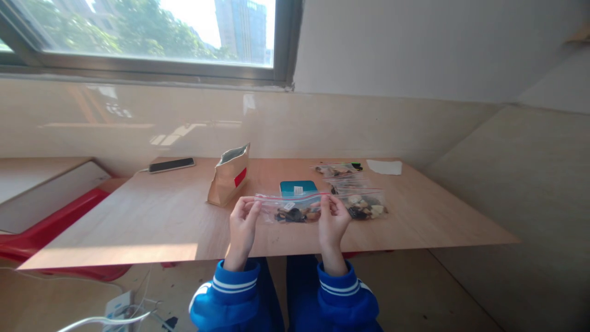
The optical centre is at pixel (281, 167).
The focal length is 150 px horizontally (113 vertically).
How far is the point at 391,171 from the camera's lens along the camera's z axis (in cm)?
67.3

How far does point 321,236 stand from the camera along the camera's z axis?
271mm

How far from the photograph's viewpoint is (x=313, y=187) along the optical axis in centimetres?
53.1

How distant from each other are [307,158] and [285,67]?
470mm

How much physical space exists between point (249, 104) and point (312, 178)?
1.016m

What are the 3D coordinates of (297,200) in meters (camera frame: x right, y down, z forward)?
(0.034, 0.091, 0.304)

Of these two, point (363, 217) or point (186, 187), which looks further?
point (186, 187)

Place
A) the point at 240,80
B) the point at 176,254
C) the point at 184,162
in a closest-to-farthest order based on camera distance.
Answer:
1. the point at 176,254
2. the point at 240,80
3. the point at 184,162

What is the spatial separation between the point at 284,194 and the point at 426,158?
79.4cm

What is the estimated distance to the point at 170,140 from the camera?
2046mm

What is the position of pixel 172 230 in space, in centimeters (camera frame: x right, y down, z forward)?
(-28.8, 22.4, 39.0)

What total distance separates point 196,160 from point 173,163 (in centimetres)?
9.9

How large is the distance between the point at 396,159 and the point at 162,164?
1096 millimetres

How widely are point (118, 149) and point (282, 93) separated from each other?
1.740 meters

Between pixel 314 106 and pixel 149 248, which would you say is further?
pixel 314 106

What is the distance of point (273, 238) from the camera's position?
38.9 centimetres

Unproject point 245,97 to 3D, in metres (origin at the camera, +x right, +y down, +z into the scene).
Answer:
(-0.288, -0.739, 1.168)

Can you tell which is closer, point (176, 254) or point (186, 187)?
point (176, 254)

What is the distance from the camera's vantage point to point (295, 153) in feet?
2.314

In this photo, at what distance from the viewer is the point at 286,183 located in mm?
543

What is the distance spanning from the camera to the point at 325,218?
0.282 meters

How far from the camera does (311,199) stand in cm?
31.1

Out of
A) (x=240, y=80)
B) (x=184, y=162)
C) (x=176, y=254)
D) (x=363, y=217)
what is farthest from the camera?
(x=184, y=162)
